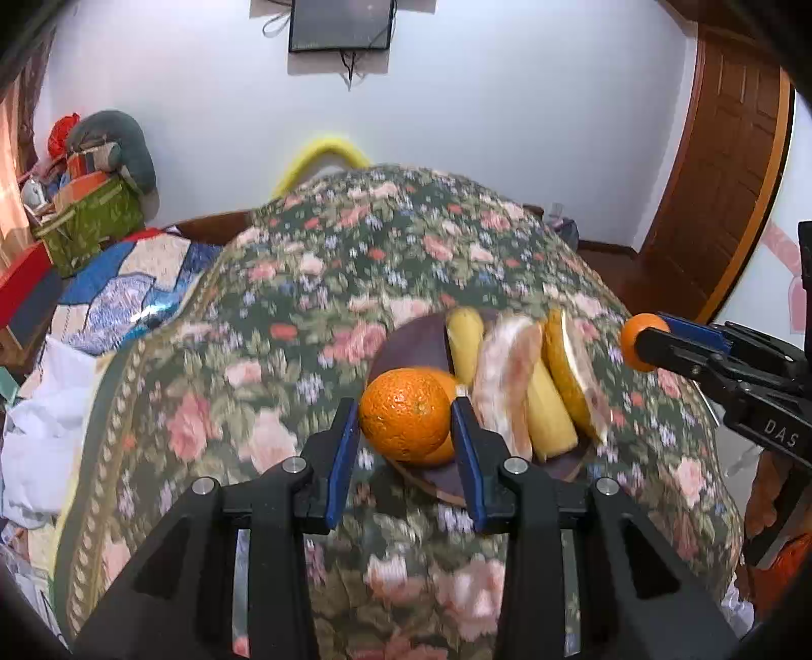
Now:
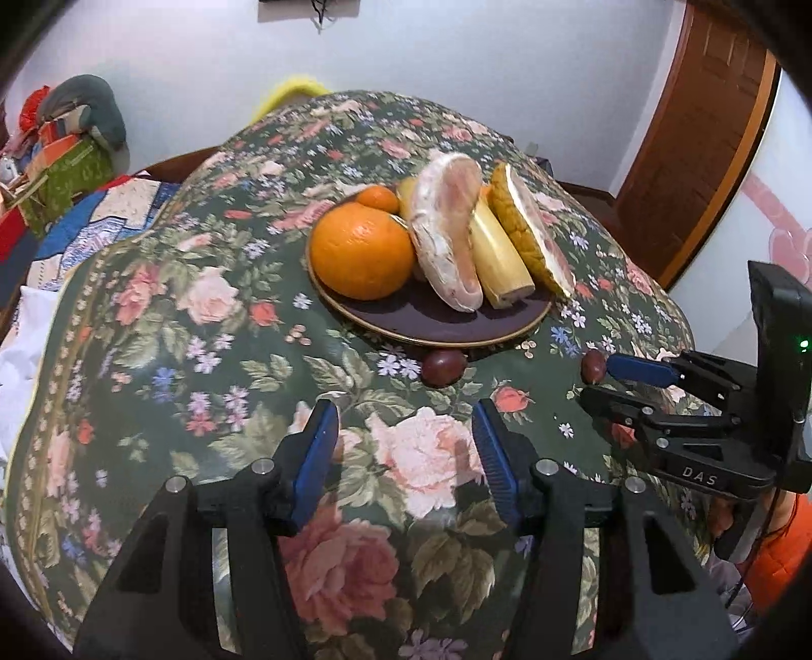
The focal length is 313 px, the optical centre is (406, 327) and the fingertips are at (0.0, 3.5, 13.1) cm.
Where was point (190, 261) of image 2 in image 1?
[243, 401]
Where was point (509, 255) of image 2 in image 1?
[559, 417]
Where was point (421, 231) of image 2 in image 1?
[486, 413]
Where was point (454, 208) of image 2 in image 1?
[516, 382]
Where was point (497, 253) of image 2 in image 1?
[549, 416]
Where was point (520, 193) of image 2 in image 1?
[574, 346]
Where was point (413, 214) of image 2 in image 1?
[479, 393]
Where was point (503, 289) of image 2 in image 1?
[551, 451]
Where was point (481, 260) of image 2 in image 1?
[534, 423]
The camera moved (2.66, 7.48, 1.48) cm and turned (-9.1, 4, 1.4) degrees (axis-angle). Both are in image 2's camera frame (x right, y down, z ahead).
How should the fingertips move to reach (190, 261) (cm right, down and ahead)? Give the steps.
Match in image 1: (243, 401)
Lens distortion: too large to triangulate
Depth ≈ 19.1 cm
Right of the camera ≈ -16.3 cm
Down from the camera ≈ -5.0 cm
From the fingertips = (right, down, depth) − fingertips = (-16.3, -5.0, 19.1) − (0.0, 3.5, 13.1) = (-16.3, -8.5, 6.0) cm
Between the fingers? no
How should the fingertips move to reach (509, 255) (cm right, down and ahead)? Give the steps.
Match in image 1: (559, 417)
Lens distortion: too large to triangulate
Depth ≈ 19.0 cm
Right of the camera ≈ 6.6 cm
Down from the camera ≈ -4.7 cm
From the fingertips = (right, down, depth) − fingertips = (6.6, -4.7, 19.0) − (0.0, 3.5, 13.1) = (6.6, -8.2, 5.9) cm
Between the fingers? no
